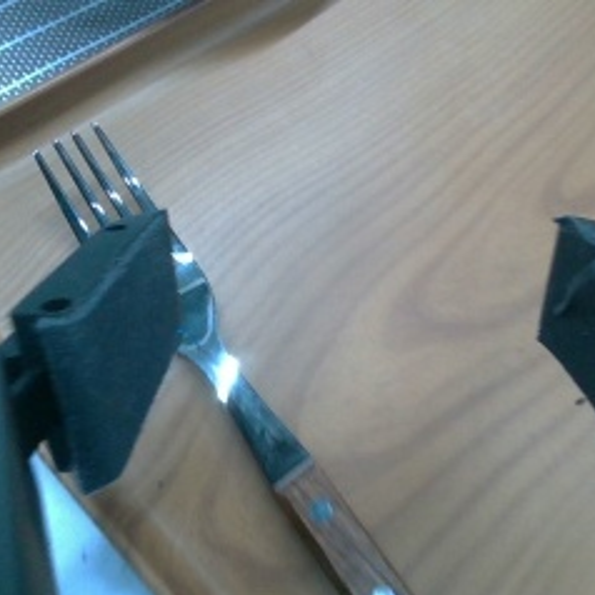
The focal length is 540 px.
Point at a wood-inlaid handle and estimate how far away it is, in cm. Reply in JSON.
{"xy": [363, 573], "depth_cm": 13.8}
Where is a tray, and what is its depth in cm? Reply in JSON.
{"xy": [363, 141], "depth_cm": 17.8}
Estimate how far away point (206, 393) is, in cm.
14.6
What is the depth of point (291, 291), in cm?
15.9
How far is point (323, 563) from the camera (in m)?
0.14
